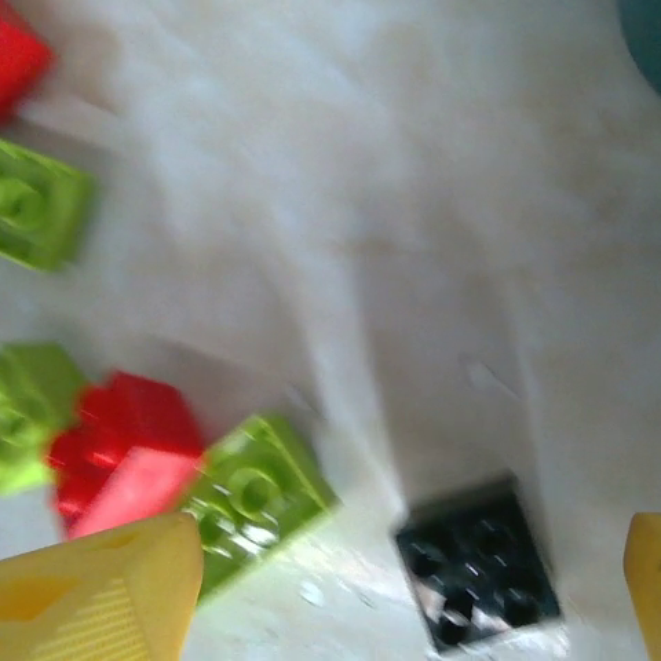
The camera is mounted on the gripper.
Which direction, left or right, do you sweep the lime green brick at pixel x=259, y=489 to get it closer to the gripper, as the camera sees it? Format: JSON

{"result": "right"}

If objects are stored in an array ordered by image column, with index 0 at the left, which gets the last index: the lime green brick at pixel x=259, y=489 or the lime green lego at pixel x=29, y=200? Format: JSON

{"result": "the lime green brick"}

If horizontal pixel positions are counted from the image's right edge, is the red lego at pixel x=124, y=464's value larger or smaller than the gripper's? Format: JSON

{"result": "larger"}

